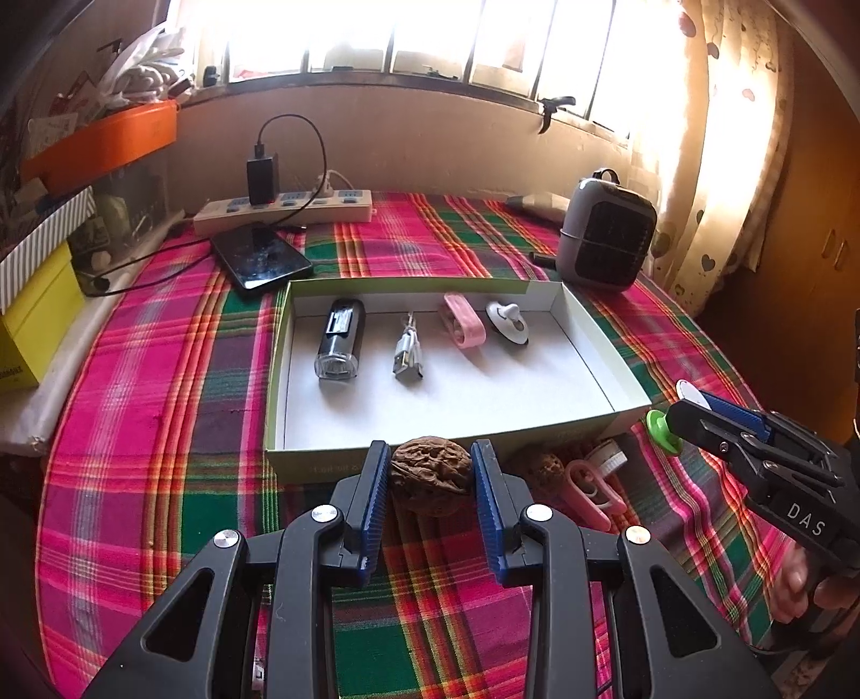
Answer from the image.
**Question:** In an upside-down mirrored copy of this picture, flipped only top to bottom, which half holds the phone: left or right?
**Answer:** left

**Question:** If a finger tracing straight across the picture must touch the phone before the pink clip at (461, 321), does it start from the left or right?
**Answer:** left

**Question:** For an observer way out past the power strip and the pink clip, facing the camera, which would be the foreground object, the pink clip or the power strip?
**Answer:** the power strip

